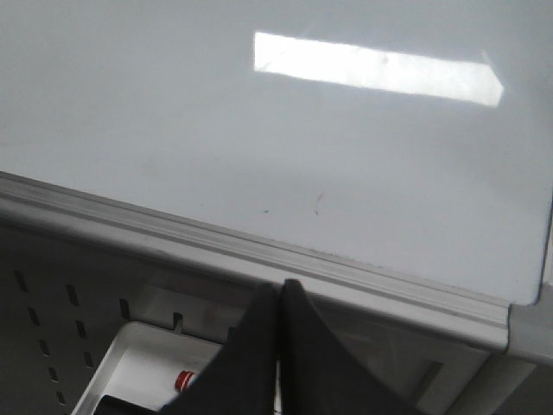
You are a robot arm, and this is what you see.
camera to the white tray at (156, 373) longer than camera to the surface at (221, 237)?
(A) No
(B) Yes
B
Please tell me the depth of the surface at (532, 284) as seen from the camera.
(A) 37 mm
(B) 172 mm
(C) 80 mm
B
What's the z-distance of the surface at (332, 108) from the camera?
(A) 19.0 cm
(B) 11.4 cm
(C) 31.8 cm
A
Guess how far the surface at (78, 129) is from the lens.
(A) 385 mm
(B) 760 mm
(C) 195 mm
C
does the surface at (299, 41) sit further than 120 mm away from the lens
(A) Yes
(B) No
A
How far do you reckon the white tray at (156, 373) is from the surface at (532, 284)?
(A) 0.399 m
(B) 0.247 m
B
